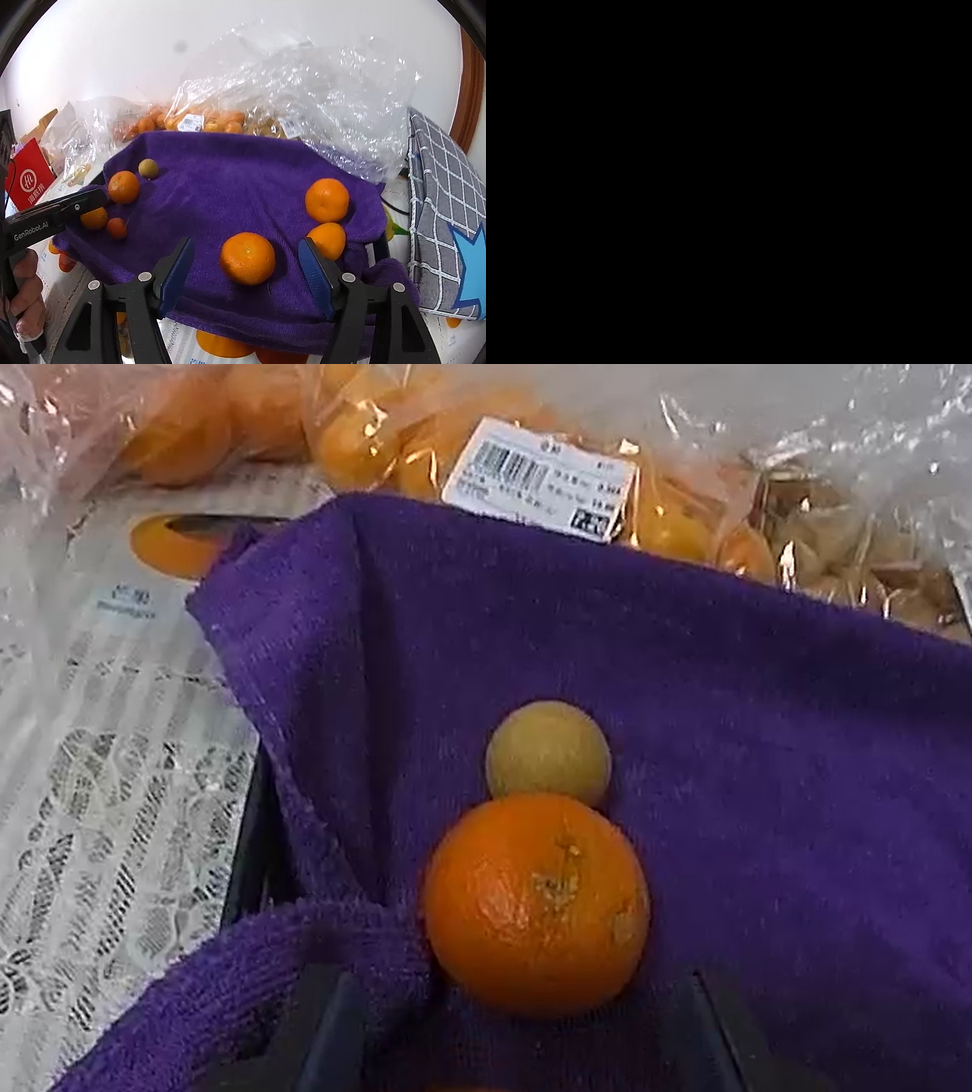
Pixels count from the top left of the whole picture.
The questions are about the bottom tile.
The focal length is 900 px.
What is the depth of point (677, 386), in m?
0.32
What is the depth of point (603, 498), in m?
0.29
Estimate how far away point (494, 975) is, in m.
0.15
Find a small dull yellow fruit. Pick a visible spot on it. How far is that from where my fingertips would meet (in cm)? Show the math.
Where the fingertips would meet: at (517, 992), depth ≈ 13.1 cm
Small dull yellow fruit: at (549, 755), depth ≈ 18.9 cm
Ahead = object depth − fingertip depth = 18.9 − 13.1 = 5.8 cm
Right of the fingertips ≈ 0.7 cm
Down from the fingertips ≈ -3.5 cm
Total distance = √(ahead² + right² + down²) = √(5.8² + 0.7² + (-3.5)²) = 6.8 cm
